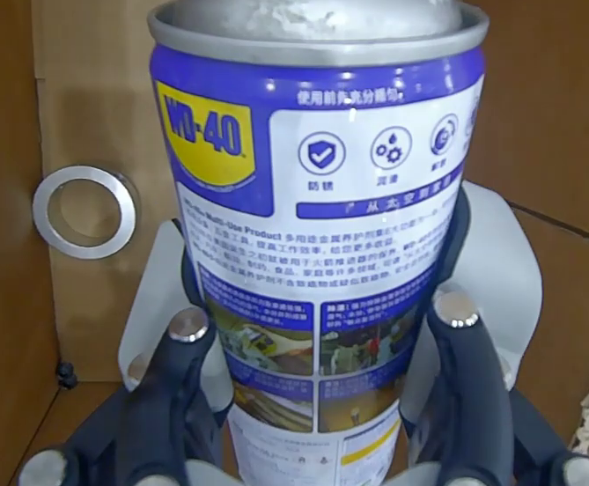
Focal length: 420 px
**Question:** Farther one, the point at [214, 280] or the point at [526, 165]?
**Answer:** the point at [526, 165]

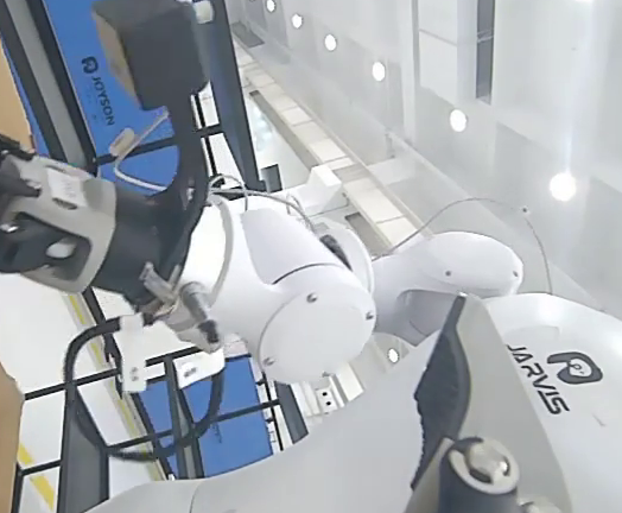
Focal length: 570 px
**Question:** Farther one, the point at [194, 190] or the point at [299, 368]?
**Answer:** the point at [299, 368]

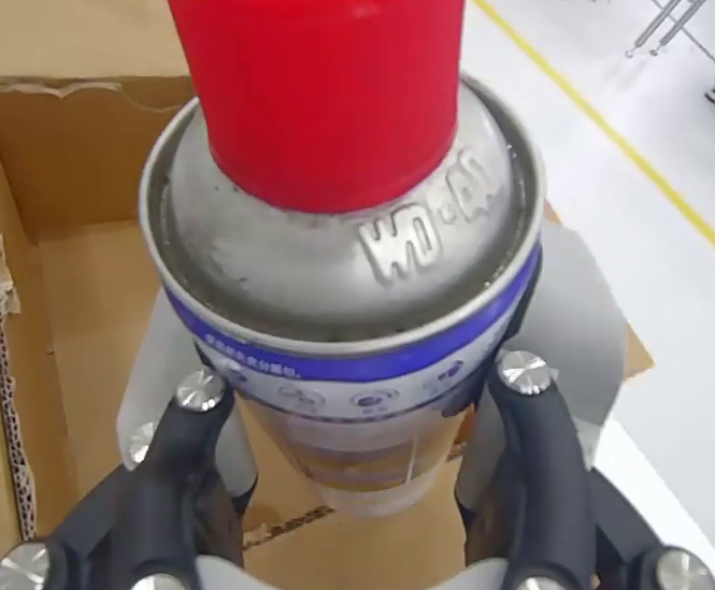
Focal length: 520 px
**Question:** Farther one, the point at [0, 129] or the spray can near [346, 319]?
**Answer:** the point at [0, 129]

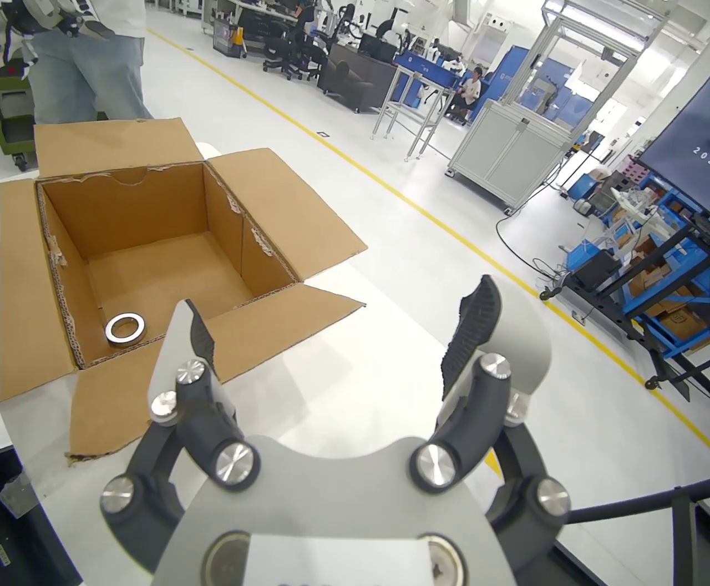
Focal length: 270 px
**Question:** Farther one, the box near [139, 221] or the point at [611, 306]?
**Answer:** the point at [611, 306]

